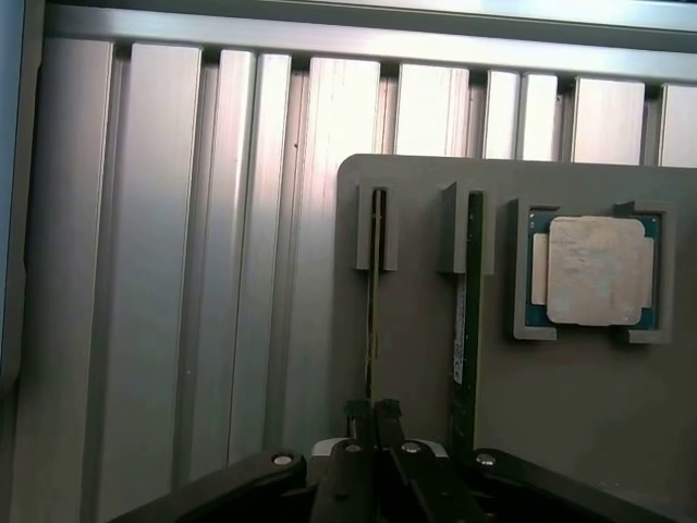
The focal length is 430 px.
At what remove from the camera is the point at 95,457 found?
0.188m

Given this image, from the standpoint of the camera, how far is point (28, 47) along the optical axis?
0.167 m

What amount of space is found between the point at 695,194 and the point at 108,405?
272mm

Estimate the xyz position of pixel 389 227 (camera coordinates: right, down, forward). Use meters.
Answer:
(0.016, -0.015, 0.161)

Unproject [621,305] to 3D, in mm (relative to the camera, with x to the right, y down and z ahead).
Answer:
(109, 15, 169)

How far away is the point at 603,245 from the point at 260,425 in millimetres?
161

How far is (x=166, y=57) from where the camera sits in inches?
7.44

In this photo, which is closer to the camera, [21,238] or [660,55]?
[21,238]

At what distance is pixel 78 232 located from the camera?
0.188 meters

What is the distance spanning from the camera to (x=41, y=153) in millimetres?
187

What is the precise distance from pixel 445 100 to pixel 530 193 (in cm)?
5.5

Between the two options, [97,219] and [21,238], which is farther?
[97,219]

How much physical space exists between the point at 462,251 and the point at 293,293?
7.4 centimetres

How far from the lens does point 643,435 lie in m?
0.182

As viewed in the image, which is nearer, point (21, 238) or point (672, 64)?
point (21, 238)

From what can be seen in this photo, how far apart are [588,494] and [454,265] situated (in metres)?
0.089

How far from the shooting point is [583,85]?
19.0 centimetres

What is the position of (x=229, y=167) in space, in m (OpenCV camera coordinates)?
(-0.052, -0.044, 0.189)

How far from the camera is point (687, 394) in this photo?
0.182 meters

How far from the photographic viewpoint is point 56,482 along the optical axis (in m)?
0.188

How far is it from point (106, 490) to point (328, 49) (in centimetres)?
21.9
